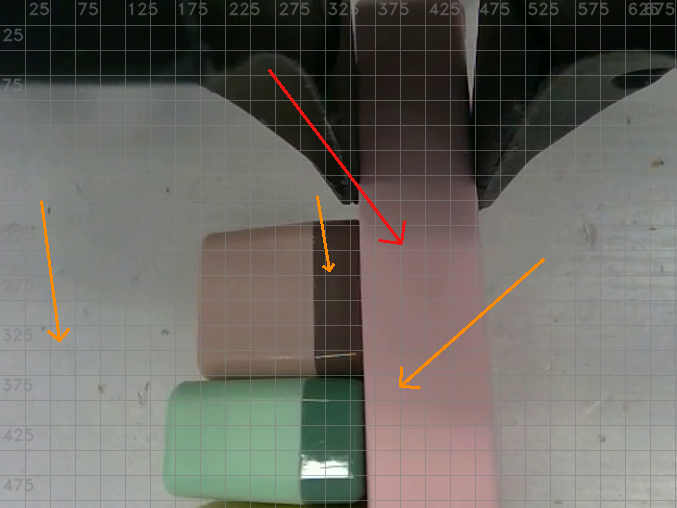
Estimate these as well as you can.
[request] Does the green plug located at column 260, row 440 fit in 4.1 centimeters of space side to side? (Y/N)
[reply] Y
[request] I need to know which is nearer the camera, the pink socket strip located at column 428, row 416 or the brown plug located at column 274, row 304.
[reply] The pink socket strip
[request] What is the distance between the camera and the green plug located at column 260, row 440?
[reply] 11.9 centimeters
